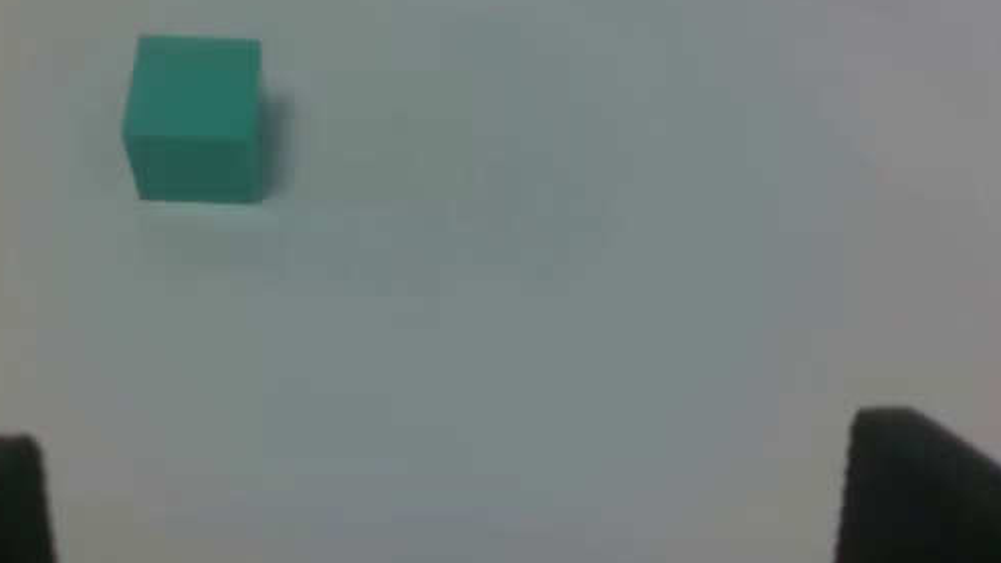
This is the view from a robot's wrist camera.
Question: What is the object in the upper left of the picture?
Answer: It is a teal-green block shaped like a cube.

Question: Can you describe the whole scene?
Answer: A single teal-green block sits on a plain, pale grey surface that is mostly empty. Two dark, blurry gripper fingers show at the lower left and lower right edges.

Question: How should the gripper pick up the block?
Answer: Center the open fingers over the block, lower them on two opposite sides, and close gently before lifting.

Question: Depth reading at the loose teal block at (192, 118), in m? Number only.
Answer: 0.377

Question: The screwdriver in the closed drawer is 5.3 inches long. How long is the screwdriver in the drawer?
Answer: The screwdriver in the drawer is 5.3 inches long.

